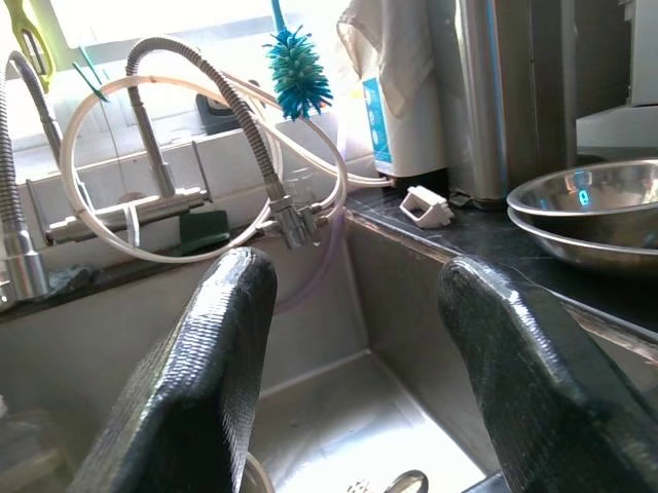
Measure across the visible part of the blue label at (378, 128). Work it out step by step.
Actual size ≈ 10.2 cm
Endpoints: (370, 79), (384, 162)
Apparent size = √((384 - 370)² + (162 - 79)²) = 84 px
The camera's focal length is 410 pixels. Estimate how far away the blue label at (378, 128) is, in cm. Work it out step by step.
Distance = focal length × actual size / apparent size = 410 × 10.2 / 84 = 49.8 cm
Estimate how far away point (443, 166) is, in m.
0.497
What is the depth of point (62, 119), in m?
0.465
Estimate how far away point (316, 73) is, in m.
0.417
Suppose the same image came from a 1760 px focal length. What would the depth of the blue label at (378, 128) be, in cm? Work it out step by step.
Distance = focal length × actual size / apparent size = 1760 × 10.2 / 84 = 213.7 cm
